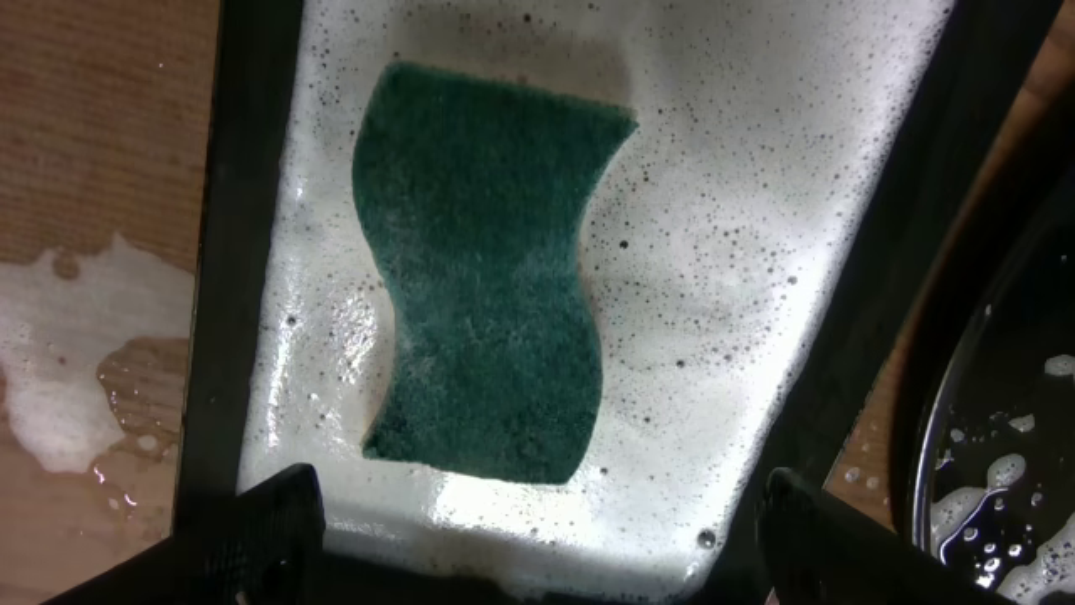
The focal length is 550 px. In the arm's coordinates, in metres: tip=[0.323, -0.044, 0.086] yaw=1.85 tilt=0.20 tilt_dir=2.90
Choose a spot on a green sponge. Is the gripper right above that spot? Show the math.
Green sponge: pixel (489, 288)
Going straight down, the gripper lands at: (514, 335)
Gap right in the image ≈ -0.008 m
Gap up in the image ≈ 0.016 m
Image right, in the arm's axes = (cos(yaw), sin(yaw)) = (cos(1.85), sin(1.85)) = (-0.276, 0.961)
Image up, in the arm's axes = (-sin(yaw), cos(yaw)) = (-0.961, -0.276)
Move = gap right × image right + gap up × image up = -0.008 × (-0.276, 0.961) + 0.016 × (-0.961, -0.276) = (-0.013, -0.012) m
New position = tip + move = (0.323, -0.044) + (-0.013, -0.012) = (0.310, -0.056) m
Length of the move = √((-0.013)² + (-0.012)²) = 0.018 m
Lined up (within 0.02 m)? 0.018 < 0.02, so yes
